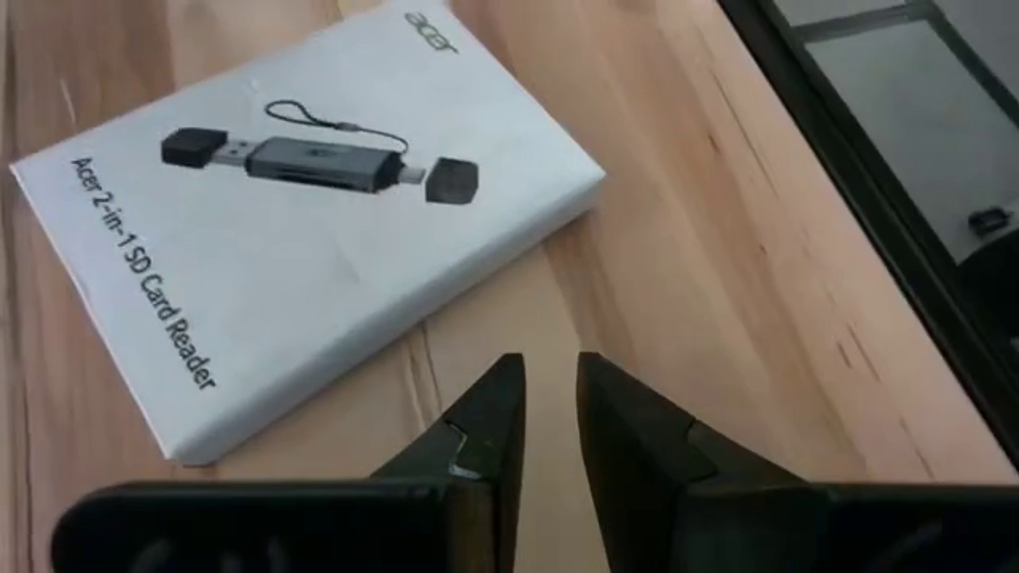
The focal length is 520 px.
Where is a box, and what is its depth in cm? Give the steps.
Location: (304, 209)
Edge pixels: (94, 322), (526, 91)
Apparent size = √((526 − 94)² + (322 − 91)²) = 490 px
True size ≈ 12.5 cm
Distance = focal length × true size / apparent size = 520 × 12.5 / 490 = 13.3 cm
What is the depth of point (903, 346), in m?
0.13
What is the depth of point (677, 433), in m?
0.07
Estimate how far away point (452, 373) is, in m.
0.12
